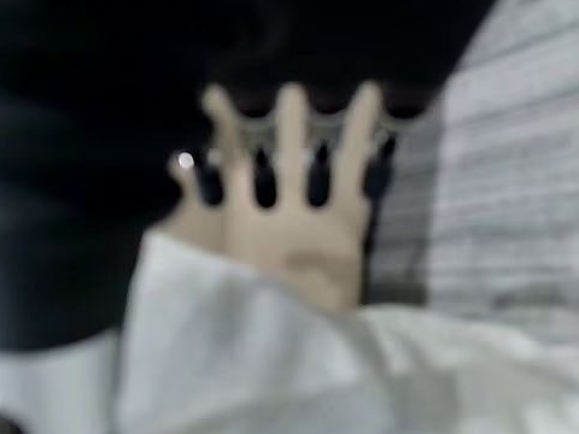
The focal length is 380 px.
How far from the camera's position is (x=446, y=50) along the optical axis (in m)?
0.08

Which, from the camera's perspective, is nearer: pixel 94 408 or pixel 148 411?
pixel 94 408

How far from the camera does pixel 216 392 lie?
0.390 feet

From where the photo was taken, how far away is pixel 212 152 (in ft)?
0.40

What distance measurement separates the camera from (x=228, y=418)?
11.2 cm

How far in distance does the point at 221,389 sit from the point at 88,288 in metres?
0.08

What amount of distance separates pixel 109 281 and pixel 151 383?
0.07 m

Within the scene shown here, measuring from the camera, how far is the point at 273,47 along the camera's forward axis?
66 mm

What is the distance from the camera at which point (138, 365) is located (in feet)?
0.39

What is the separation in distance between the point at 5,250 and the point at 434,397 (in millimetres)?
133

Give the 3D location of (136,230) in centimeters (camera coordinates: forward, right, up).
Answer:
(6.2, -2.4, -0.2)

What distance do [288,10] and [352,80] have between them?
0.02 m

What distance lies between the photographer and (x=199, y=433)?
108 millimetres

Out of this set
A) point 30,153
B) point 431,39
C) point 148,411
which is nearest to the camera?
point 30,153

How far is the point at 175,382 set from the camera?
0.12 metres

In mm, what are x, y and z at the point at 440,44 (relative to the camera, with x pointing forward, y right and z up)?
(74, 28, 32)

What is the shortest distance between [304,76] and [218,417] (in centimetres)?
9.9

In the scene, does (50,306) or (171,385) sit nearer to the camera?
(50,306)

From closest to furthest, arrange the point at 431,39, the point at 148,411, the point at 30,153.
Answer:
the point at 30,153
the point at 431,39
the point at 148,411

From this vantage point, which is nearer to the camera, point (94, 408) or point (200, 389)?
point (94, 408)

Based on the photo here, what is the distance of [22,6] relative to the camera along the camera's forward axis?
0.146 ft

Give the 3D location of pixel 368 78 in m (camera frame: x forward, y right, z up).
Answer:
(0.081, 0.016, 0.028)

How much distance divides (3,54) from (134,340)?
0.10 m
